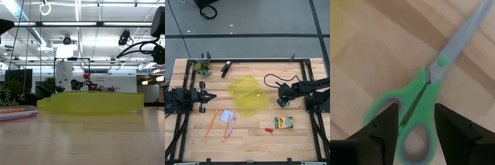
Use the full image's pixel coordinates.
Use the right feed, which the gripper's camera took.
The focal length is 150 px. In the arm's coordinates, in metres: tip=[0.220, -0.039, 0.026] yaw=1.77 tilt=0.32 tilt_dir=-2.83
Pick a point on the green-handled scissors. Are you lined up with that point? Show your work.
Green-handled scissors: pixel (425, 99)
Going straight down, the gripper lands at: (416, 101)
Gap right in the image: about 0.009 m
Gap up in the image: about 0.002 m
Image right, in the arm's axes = (cos(yaw), sin(yaw)) = (cos(1.77), sin(1.77)) = (-0.198, 0.980)
Image up, in the arm's axes = (-sin(yaw), cos(yaw)) = (-0.980, -0.198)
Move = gap right * image right + gap up * image up = 0.009 * (-0.198, 0.980) + 0.002 * (-0.980, -0.198) = (-0.004, 0.008) m
Goal = tip + move = (0.220, -0.039) + (-0.004, 0.008) = (0.216, -0.031) m
Distance to move = sqrt((-0.004)^2 + 0.008^2) = 0.009 m
Lined up (within 0.02 m)? 0.009 < 0.02, so yes
